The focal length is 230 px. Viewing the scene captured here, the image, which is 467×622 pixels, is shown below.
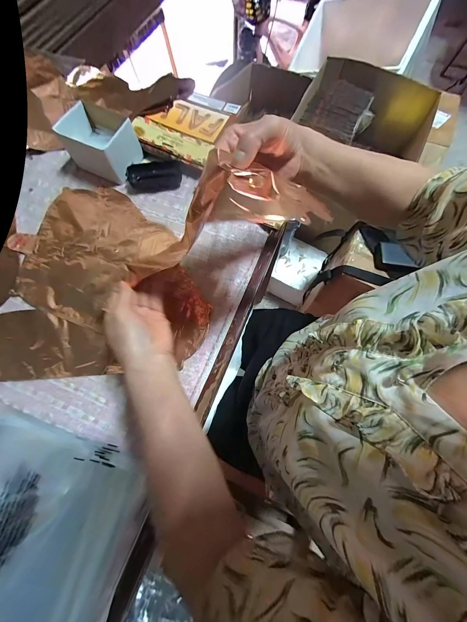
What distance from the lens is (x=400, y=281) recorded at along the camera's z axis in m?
0.242

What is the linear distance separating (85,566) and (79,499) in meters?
0.074

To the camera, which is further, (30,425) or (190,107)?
(190,107)

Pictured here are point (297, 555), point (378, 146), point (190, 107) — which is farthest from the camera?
point (378, 146)

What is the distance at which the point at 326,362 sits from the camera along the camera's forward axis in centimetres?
25.5

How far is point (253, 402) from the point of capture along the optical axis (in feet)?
1.568

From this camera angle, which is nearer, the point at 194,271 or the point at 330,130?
the point at 194,271

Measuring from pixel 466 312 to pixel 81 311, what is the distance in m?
0.500

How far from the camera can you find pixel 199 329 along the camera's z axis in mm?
402

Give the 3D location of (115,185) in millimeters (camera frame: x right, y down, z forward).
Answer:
(-249, -266, 494)

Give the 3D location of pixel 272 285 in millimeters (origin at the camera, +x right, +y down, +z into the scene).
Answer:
(176, -118, 1068)

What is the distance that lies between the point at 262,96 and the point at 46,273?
4.030ft

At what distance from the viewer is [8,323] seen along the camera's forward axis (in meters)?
0.405

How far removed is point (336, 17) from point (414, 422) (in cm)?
160.5

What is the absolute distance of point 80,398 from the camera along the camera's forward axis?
0.370 m

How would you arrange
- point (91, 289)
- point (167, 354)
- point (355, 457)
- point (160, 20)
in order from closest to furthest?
point (355, 457) → point (167, 354) → point (91, 289) → point (160, 20)

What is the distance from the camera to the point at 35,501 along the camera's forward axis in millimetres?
312

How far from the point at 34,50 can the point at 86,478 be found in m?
0.926

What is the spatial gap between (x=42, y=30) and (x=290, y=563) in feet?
5.984

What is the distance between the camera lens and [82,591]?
28.3 centimetres

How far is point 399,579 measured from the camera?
128mm

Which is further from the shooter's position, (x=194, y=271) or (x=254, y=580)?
(x=194, y=271)

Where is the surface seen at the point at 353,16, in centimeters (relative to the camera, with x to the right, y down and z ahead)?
(49.8, -122.5, 97.2)
